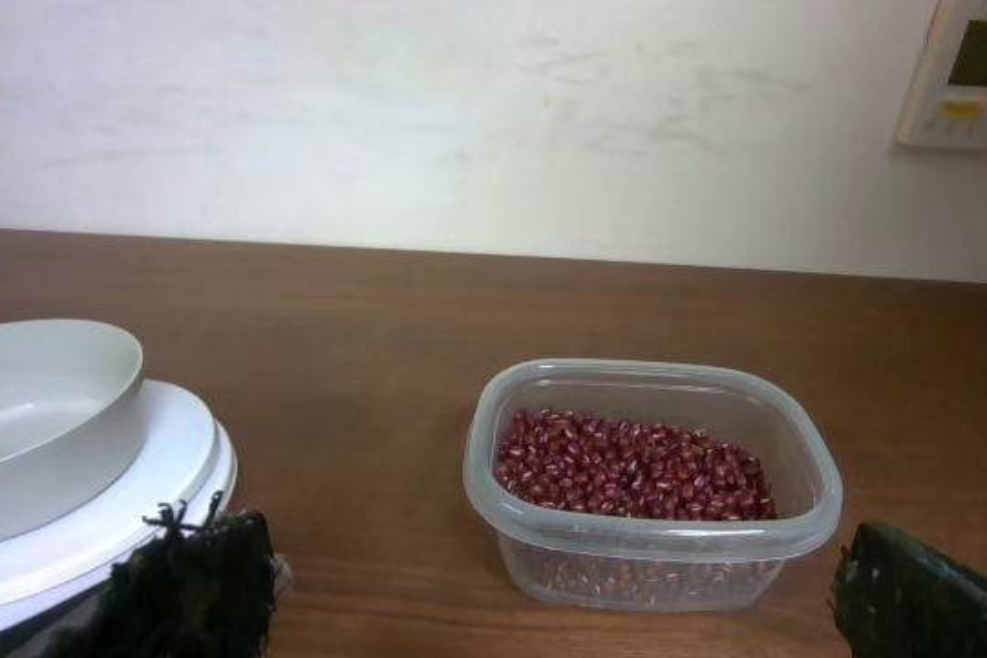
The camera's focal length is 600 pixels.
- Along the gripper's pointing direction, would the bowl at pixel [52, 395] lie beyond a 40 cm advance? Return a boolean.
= False
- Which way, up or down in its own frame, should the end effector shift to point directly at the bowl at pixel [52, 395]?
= Down
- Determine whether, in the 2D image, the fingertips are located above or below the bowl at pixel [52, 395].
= Below
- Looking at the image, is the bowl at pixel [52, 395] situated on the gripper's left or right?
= left
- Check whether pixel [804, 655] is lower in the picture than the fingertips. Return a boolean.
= True
